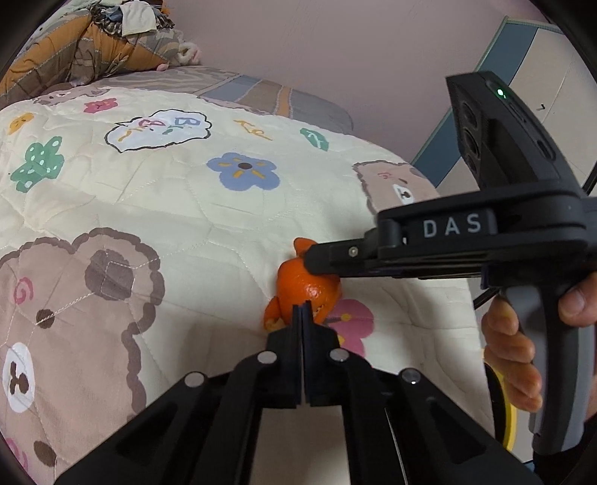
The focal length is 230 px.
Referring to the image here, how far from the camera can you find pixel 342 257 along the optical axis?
0.12 meters

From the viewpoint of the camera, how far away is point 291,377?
0.231 feet

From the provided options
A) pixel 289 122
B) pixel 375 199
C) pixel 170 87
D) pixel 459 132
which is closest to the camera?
pixel 459 132

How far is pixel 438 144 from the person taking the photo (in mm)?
1264

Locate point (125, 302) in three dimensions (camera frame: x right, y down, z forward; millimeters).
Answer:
(-108, 36, 111)

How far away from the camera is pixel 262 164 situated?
252mm

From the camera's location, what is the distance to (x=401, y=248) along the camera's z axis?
7.9cm

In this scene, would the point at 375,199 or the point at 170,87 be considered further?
the point at 170,87

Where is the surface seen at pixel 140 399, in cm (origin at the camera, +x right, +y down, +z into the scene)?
(-8.2, 8.0, 7.8)

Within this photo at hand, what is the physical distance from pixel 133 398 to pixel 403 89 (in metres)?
1.71

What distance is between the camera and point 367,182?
1.000 ft

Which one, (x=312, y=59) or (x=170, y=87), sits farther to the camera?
(x=312, y=59)

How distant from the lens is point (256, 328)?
5.56 inches

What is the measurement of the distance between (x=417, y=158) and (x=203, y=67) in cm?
157.3

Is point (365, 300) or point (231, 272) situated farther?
point (365, 300)

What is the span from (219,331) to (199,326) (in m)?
0.01

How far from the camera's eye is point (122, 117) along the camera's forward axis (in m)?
0.25

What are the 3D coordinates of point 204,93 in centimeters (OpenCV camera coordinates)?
(-31.3, -50.6, 61.3)

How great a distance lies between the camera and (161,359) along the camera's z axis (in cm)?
10.0

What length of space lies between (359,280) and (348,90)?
4.764 feet

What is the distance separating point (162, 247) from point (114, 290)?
0.161 feet

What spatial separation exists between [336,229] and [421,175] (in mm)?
268

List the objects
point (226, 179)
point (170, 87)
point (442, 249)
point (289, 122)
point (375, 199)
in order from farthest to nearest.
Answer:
point (170, 87)
point (289, 122)
point (375, 199)
point (226, 179)
point (442, 249)
